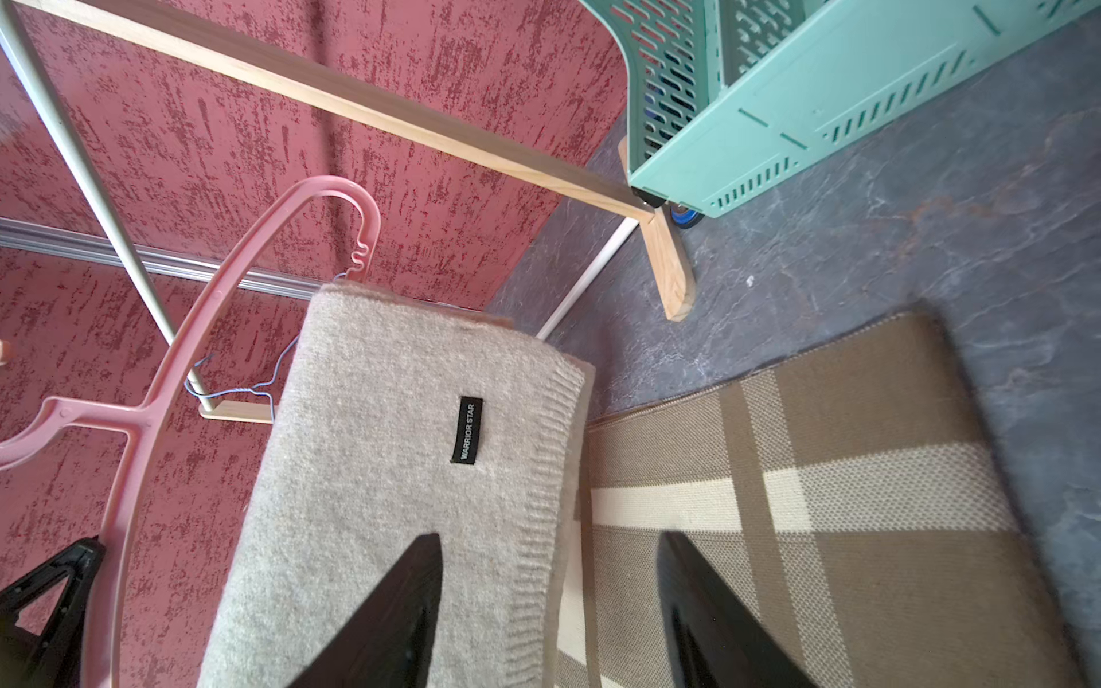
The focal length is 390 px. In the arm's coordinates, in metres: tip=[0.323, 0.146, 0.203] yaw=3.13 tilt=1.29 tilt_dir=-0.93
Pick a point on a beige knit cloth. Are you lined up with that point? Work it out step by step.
Beige knit cloth: pixel (361, 483)
Where the gripper would land, going straight down: (932, 543)
Gap right in the picture ≈ -0.223 m
Gap up in the picture ≈ 0.026 m
Picture right, in the arm's axes = (cos(yaw), sin(yaw)) = (cos(3.13), sin(3.13)) = (-1.000, 0.012)
Picture up, in the arm's axes = (-sin(yaw), cos(yaw)) = (-0.012, -1.000)
Move = gap right × picture right + gap up × picture up = -0.223 × (-1.000, 0.012) + 0.026 × (-0.012, -1.000) = (0.223, -0.029) m
Goal = tip + move = (0.323, 0.146) + (0.223, -0.029) = (0.546, 0.117) m
Length of the move = √(0.223² + (-0.029)²) = 0.225 m
Lined up (within 0.02 m)? 0.225 ≥ 0.02, so no
